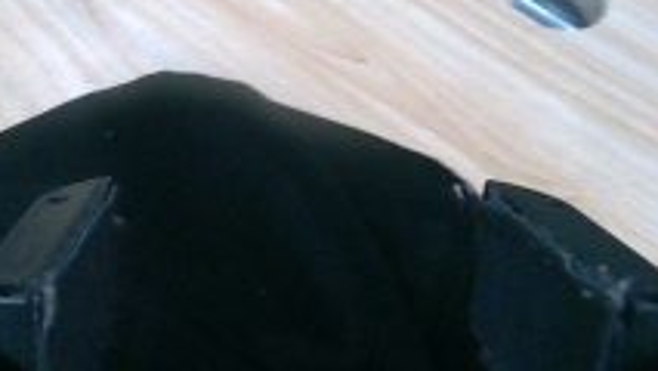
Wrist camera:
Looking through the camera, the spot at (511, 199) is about 0.100 m away.
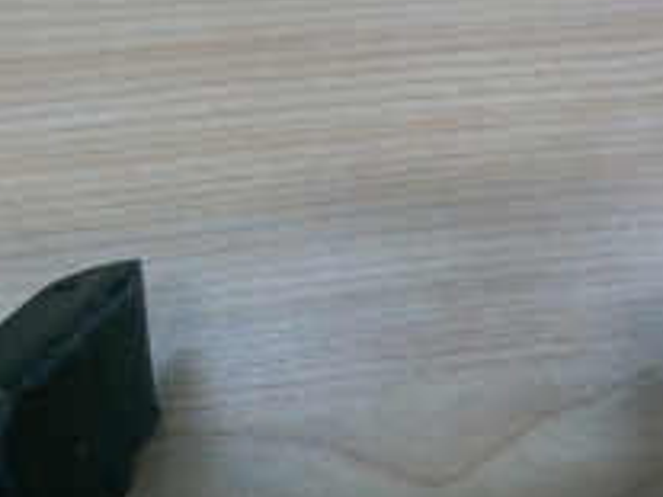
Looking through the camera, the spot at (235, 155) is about 0.143 m away.
